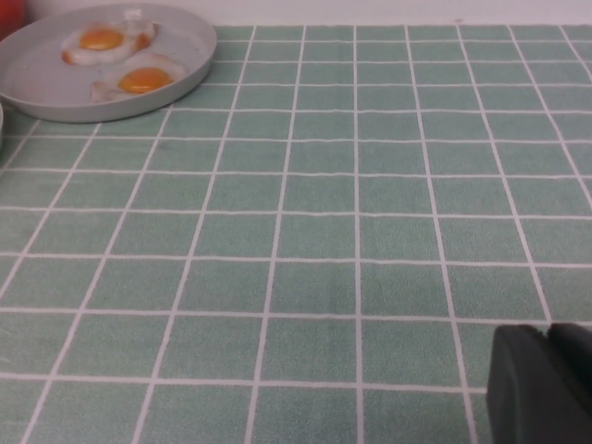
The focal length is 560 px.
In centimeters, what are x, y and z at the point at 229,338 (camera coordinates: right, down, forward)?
(-3.3, 5.8, 27.9)

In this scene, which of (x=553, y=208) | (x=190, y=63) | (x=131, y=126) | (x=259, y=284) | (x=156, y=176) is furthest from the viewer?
(x=190, y=63)

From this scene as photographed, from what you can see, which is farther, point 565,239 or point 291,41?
point 291,41

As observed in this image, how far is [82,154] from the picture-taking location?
15.86 inches

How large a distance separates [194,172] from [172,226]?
0.06 m

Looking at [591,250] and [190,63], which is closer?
[591,250]

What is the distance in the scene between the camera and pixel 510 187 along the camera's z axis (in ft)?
1.17

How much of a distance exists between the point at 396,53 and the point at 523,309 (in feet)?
0.96

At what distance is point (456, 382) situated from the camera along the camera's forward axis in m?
0.25

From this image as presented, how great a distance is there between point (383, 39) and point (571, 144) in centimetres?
21.1

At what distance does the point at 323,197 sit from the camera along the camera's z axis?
0.36 meters

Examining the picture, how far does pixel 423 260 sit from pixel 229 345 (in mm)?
118

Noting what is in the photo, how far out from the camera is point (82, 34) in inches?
20.89

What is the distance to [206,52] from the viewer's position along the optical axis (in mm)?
498

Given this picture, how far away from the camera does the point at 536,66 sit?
1.550 ft

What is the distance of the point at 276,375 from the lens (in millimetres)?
262

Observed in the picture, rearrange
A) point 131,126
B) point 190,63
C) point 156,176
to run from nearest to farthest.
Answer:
point 156,176 → point 131,126 → point 190,63

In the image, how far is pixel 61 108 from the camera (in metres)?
0.42

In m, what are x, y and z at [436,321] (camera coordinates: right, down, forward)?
(0.071, 0.051, 0.281)

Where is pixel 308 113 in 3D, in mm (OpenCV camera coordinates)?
(10, -84, 433)

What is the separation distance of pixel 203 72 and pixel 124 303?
0.23m

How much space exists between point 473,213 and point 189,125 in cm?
21.8

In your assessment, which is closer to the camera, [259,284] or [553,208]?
[259,284]
